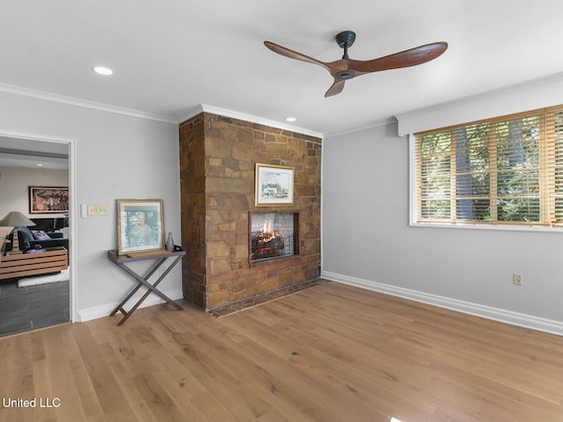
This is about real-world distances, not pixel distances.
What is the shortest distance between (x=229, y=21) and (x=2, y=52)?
5.71ft

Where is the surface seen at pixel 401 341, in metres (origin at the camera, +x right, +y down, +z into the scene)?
(1.09, 1.19, 2.61)

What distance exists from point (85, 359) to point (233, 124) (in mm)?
2754

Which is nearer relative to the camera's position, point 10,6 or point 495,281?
point 10,6

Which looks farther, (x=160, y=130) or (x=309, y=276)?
(x=309, y=276)

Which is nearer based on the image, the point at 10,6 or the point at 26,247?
the point at 10,6

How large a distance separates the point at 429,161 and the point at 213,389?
3.34 meters

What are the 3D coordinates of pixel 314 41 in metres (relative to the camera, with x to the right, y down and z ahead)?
(0.23, -1.18, 2.01)

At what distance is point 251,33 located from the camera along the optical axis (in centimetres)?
193

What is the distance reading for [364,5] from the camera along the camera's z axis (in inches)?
64.7

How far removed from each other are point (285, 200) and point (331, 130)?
1315mm

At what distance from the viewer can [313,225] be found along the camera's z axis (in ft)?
15.3

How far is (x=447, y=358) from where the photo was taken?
232 cm

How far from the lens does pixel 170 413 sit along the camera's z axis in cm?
178

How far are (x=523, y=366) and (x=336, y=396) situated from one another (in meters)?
1.53

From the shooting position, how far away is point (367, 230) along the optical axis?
13.6 ft

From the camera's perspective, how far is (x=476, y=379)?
6.70 feet

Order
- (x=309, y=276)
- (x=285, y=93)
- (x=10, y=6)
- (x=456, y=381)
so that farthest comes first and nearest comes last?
1. (x=309, y=276)
2. (x=285, y=93)
3. (x=456, y=381)
4. (x=10, y=6)

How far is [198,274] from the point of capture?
3541mm

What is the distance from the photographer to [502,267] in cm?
298

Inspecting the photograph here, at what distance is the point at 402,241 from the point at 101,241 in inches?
143

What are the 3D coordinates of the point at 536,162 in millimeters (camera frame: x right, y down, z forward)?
(2529, -480, 2799)

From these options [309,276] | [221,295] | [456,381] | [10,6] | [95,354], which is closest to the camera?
[10,6]
